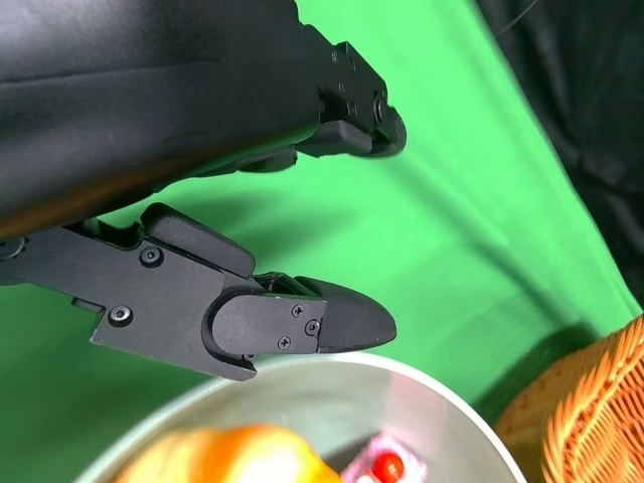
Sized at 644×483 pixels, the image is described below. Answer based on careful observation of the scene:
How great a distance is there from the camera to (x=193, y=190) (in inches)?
9.33

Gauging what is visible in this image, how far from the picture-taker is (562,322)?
33.1cm

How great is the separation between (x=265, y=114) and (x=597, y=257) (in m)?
0.396

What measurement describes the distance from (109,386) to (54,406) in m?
0.023

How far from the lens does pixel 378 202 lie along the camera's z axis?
28.5 centimetres

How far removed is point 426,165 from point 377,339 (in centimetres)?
20.2

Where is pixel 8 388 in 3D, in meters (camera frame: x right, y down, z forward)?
(-0.147, 0.067, 0.179)

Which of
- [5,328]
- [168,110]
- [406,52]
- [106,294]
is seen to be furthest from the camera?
[406,52]

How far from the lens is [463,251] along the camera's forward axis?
0.308m

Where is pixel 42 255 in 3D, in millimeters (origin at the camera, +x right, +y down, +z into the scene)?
(-62, 3, 85)

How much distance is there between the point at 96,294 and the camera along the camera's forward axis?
0.092 metres

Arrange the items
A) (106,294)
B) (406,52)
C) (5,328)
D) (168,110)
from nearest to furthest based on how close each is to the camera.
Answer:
(168,110) < (106,294) < (5,328) < (406,52)

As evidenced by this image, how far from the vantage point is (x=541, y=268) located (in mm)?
338

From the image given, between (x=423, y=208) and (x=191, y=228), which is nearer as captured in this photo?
(x=191, y=228)

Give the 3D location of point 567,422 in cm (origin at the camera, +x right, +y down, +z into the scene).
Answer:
(13.0, 9.8, 21.2)

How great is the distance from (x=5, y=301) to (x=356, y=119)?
0.610 ft

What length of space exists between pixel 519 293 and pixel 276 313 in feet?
0.874

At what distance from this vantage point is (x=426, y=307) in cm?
28.0

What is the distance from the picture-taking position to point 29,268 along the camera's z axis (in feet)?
0.273

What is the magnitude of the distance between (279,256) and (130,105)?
0.603 feet

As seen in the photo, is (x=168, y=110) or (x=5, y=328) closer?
(x=168, y=110)

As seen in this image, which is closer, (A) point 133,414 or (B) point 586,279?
(A) point 133,414

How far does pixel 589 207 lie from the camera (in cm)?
39.5
